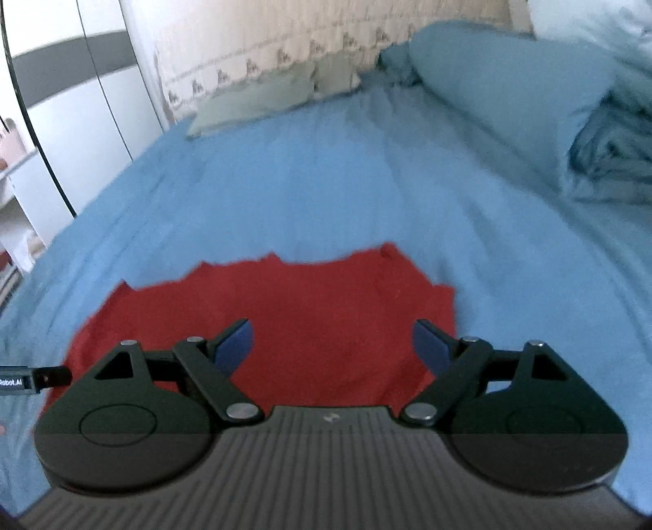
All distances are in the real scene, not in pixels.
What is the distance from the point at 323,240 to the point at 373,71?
1.083 m

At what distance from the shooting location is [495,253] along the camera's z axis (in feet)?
0.925

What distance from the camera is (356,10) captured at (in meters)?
0.974

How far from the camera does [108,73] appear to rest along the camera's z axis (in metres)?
1.011

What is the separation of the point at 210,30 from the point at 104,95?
62.3cm

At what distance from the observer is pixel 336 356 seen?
23.5 centimetres

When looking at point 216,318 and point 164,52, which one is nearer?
point 216,318

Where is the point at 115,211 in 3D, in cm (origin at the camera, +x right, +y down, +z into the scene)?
(-57.7, -14.2, 65.3)

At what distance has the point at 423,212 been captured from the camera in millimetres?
367

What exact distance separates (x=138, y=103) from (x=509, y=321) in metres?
1.866

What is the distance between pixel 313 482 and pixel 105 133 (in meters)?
1.594

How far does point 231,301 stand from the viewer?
0.310 metres

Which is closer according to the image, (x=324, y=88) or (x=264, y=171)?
(x=264, y=171)

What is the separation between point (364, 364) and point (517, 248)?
7.98 inches

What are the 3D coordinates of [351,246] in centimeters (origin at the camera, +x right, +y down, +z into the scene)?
(2.4, -2.0, 34.4)

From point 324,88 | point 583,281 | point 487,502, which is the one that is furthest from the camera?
point 324,88

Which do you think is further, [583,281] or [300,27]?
[300,27]

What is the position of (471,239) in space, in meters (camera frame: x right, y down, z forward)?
(0.156, -0.027, 0.307)

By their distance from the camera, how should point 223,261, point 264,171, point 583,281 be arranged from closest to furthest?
point 583,281 < point 223,261 < point 264,171

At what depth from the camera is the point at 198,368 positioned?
7.6cm

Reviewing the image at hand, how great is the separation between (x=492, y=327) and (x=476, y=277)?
6.2 centimetres

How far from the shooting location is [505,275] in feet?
0.848

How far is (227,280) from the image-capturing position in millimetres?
334
